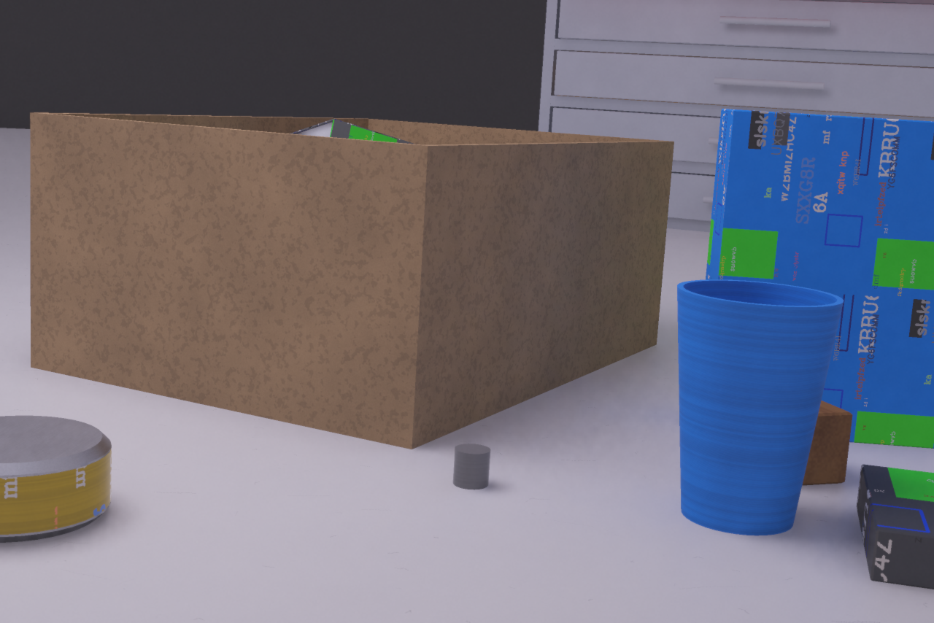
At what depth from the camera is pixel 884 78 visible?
187.7 centimetres

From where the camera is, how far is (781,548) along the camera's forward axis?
0.579 m

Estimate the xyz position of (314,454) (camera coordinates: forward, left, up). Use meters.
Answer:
(0.683, 0.083, -0.078)

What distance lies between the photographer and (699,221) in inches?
79.39

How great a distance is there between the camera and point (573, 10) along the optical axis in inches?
79.78

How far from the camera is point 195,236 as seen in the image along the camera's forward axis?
29.85 inches

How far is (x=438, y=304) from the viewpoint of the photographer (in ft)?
2.321

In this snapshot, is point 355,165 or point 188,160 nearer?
point 355,165

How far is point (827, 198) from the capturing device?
749 millimetres

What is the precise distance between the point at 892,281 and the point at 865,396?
0.073 metres

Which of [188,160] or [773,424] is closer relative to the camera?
[773,424]

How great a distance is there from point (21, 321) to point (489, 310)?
0.431m

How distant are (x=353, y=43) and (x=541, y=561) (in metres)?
4.018

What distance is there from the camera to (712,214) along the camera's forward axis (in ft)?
2.659

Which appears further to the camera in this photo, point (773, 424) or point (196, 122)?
point (196, 122)

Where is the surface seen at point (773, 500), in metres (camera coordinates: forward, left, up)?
(0.591, -0.145, -0.090)

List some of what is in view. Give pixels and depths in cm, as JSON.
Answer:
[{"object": "cap", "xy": [471, 466], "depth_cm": 63.5}]

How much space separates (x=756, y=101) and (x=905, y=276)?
1246mm
